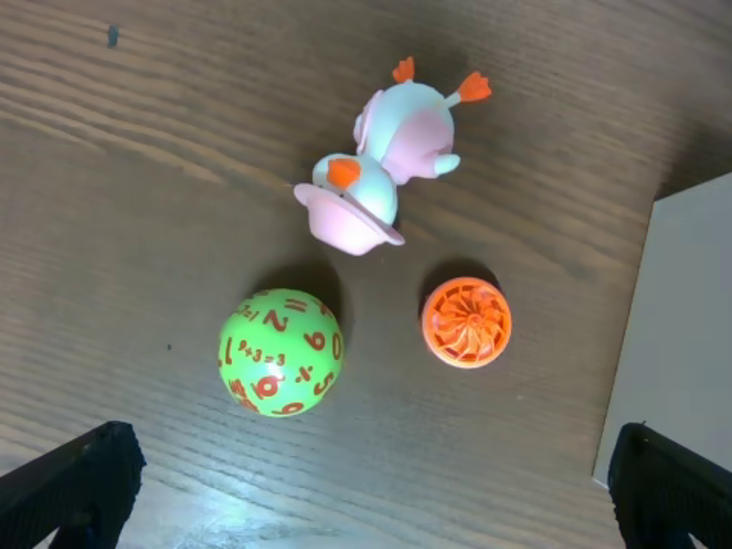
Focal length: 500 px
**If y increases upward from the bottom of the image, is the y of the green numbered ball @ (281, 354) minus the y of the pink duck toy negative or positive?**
Negative.

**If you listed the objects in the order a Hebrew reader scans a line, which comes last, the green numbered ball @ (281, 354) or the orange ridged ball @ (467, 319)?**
The green numbered ball.

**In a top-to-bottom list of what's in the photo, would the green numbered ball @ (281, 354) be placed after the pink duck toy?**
Yes.

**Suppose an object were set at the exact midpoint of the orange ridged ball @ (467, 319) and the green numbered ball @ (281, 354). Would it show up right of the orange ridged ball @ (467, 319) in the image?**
No.

